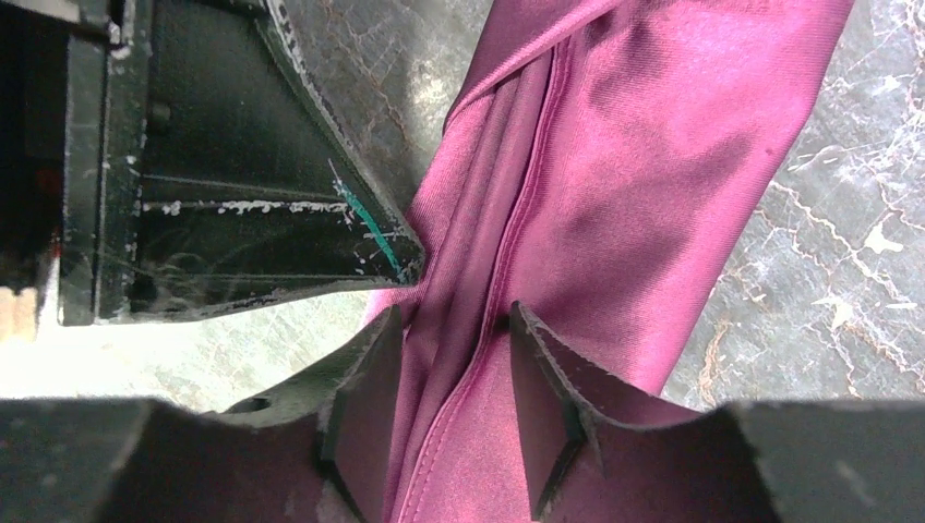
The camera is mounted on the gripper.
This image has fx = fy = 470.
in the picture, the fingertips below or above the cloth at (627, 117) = below
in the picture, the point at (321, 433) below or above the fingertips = below
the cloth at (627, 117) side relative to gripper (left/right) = right
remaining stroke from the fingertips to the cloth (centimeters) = 4
